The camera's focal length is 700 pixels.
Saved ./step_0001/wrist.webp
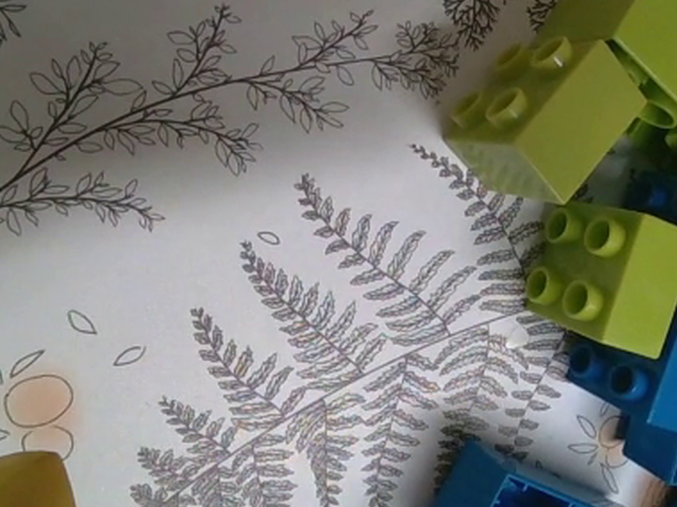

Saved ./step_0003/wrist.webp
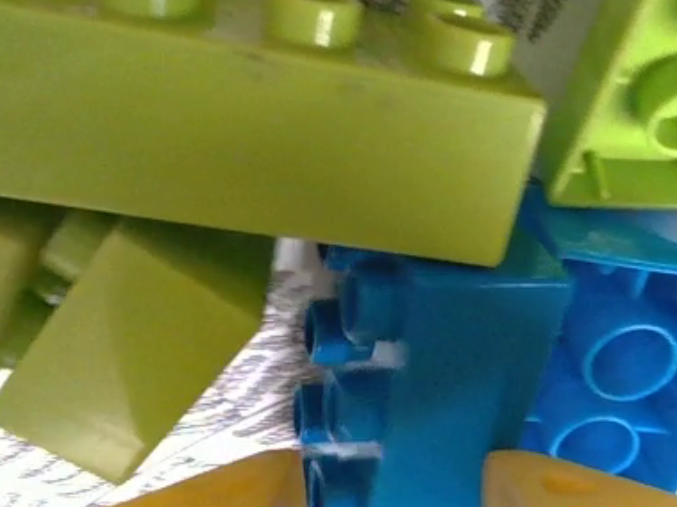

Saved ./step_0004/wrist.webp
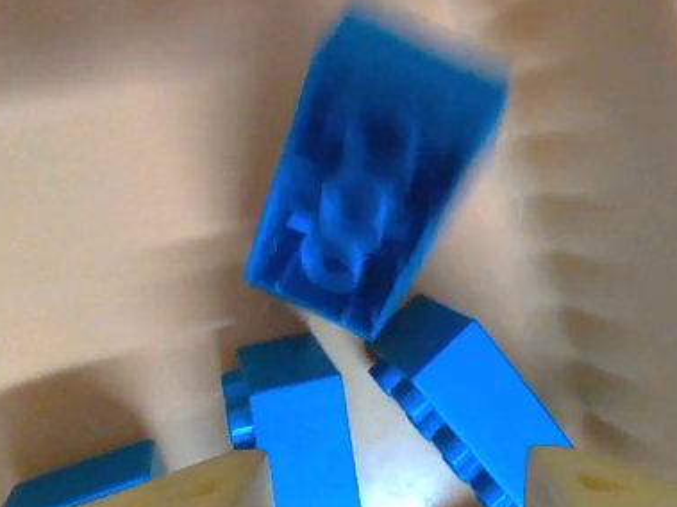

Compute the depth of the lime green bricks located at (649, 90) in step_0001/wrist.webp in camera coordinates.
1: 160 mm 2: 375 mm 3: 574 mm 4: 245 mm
1: 160 mm
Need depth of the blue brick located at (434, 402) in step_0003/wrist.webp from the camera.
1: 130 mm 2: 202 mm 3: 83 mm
3: 83 mm
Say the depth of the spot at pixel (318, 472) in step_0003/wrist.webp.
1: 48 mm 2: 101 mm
2: 101 mm
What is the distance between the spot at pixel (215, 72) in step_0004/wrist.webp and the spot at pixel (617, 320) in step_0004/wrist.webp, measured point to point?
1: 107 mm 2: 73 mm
1: 107 mm
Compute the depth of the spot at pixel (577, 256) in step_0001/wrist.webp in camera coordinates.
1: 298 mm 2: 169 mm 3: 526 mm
2: 169 mm
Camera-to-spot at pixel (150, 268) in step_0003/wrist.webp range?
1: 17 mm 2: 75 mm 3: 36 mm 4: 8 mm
2: 75 mm
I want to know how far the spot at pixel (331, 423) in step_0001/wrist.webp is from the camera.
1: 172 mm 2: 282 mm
1: 172 mm
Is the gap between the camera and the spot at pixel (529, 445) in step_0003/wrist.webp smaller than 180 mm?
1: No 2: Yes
2: Yes
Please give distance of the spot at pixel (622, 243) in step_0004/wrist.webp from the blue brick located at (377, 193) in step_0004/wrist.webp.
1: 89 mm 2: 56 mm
2: 56 mm
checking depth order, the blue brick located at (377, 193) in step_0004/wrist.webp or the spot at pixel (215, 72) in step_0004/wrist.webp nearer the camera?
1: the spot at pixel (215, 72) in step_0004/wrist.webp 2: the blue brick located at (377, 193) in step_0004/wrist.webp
2: the blue brick located at (377, 193) in step_0004/wrist.webp
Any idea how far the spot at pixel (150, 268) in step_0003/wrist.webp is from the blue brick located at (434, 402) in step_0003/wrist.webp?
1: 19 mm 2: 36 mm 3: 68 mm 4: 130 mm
2: 36 mm
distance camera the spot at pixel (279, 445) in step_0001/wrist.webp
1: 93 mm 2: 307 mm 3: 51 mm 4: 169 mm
4: 169 mm
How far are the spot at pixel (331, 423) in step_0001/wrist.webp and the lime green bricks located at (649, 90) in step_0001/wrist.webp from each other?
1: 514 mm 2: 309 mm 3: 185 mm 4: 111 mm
4: 111 mm
